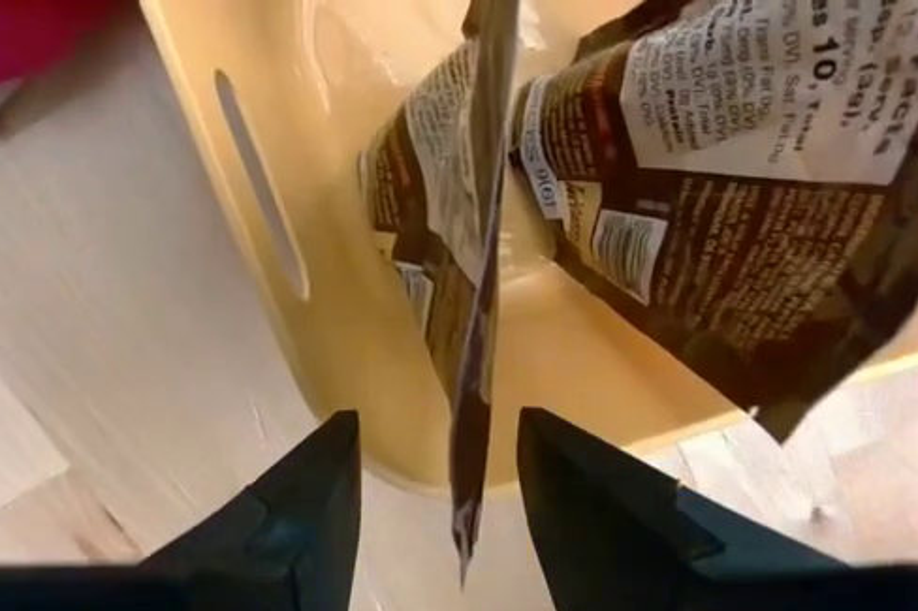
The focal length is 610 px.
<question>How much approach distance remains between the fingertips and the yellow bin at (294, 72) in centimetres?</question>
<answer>Still 8.6 cm.</answer>
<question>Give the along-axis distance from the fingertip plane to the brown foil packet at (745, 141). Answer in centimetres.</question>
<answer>The brown foil packet at (745, 141) is 1.8 cm ahead.</answer>
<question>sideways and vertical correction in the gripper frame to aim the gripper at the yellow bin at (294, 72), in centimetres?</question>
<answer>In the gripper frame, pointing the fingers straight at the yellow bin at (294, 72) calls for a shift of 3.3 cm left and 6.5 cm up.</answer>
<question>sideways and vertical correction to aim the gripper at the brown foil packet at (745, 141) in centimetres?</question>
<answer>5.5 cm right and 5.1 cm up, roughly.</answer>
